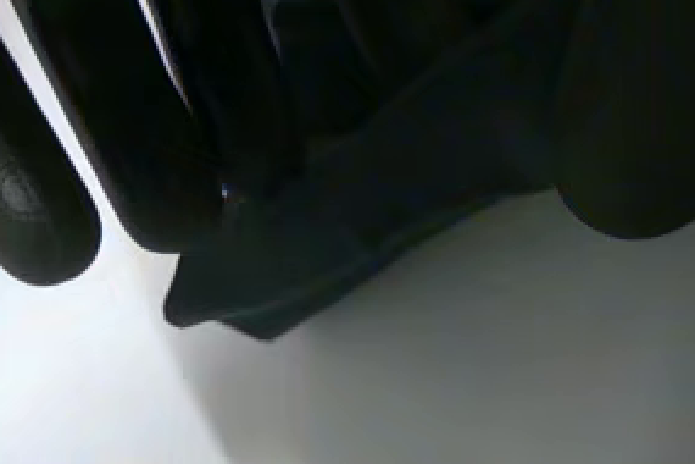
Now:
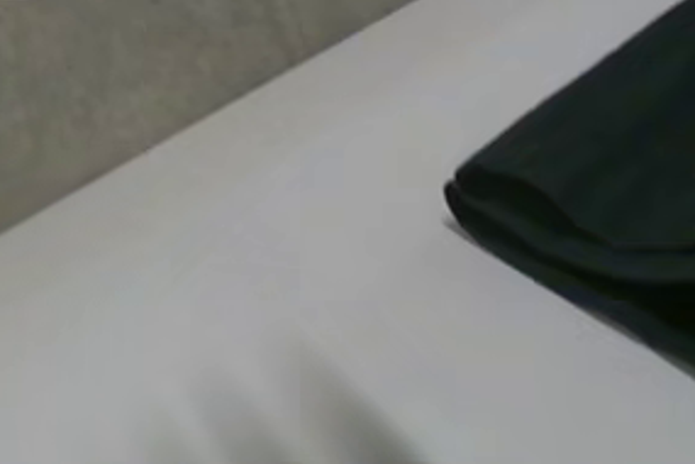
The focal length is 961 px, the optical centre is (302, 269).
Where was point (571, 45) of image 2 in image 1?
out of view
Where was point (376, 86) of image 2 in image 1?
out of view
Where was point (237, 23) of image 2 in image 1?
out of view
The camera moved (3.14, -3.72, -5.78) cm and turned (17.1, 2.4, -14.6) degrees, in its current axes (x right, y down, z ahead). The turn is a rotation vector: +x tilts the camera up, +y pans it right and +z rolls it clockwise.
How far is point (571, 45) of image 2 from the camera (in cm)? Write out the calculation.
In image 1: out of view, so can't triangulate
Depth by eye: about 47.5 cm
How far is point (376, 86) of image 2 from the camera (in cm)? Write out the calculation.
In image 1: out of view, so can't triangulate
Depth by eye: about 56.2 cm
